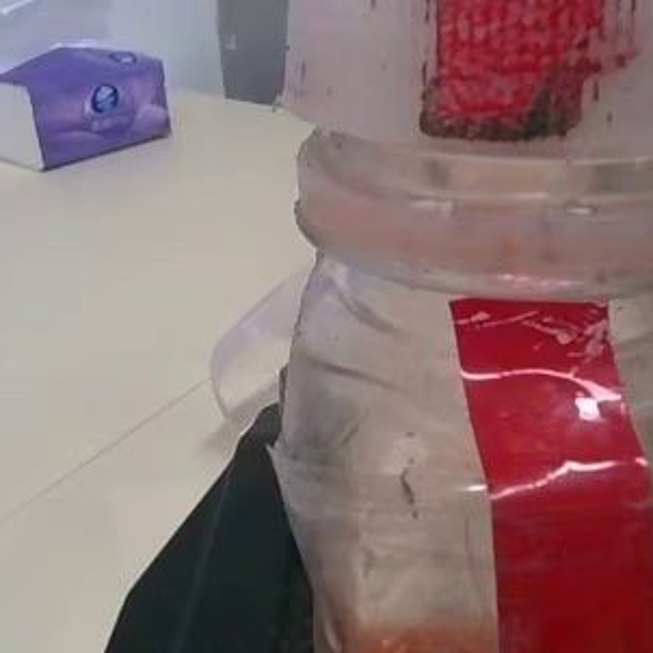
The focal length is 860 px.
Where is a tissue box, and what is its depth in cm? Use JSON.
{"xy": [78, 102], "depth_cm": 60.9}
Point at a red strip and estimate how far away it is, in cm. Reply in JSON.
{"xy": [574, 513], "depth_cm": 5.8}
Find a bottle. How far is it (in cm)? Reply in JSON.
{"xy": [541, 459], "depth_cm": 6.0}
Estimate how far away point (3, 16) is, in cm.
57.5
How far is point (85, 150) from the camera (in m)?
0.623
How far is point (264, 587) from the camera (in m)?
0.064
